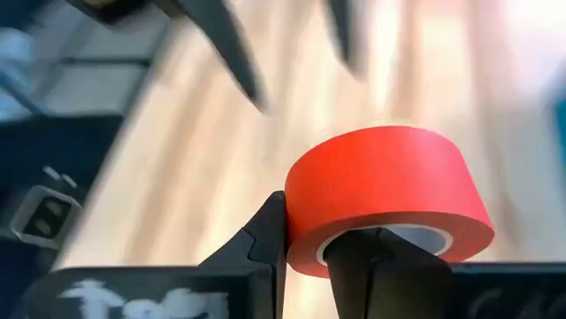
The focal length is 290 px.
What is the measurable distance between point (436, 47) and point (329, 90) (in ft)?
0.41

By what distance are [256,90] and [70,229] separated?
0.27 meters

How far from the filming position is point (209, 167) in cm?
29.1

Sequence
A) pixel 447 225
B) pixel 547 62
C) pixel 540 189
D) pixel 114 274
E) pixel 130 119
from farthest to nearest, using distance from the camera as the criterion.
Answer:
pixel 130 119 > pixel 547 62 > pixel 540 189 > pixel 447 225 > pixel 114 274

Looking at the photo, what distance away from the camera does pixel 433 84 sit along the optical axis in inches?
11.22

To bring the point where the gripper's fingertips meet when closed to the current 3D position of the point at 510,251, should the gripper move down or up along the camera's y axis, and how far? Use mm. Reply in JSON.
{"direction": "down", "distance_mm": 48}

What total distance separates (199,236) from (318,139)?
0.467ft

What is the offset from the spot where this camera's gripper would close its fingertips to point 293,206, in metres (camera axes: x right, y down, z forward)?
(-0.007, -0.004, -0.024)

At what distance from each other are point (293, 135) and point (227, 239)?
11.7cm

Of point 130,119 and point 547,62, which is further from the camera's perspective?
point 130,119

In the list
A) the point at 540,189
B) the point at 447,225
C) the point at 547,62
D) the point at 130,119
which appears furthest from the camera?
the point at 130,119

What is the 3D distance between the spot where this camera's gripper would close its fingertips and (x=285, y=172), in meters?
0.16

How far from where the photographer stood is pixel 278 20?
1.254ft

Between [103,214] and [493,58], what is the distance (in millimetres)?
420

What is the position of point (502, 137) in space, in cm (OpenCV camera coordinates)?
(18.9, -1.8, 24.5)

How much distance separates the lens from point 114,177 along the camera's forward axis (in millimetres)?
310

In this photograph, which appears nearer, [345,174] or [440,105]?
[345,174]

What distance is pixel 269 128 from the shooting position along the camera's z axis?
11.83 inches

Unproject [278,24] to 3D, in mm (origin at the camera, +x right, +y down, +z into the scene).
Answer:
(-4, -176, 379)

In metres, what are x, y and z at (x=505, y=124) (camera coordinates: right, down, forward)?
(0.196, -0.030, 0.250)

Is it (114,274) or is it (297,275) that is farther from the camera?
(297,275)

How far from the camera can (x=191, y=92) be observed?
0.35 meters

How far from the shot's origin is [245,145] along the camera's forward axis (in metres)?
0.30

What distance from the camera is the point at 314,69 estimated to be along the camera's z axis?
32.8cm

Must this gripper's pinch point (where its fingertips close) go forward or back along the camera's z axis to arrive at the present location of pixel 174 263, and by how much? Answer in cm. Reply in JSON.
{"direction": "forward", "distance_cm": 14.1}

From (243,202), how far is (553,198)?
0.24 metres

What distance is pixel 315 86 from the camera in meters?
0.32
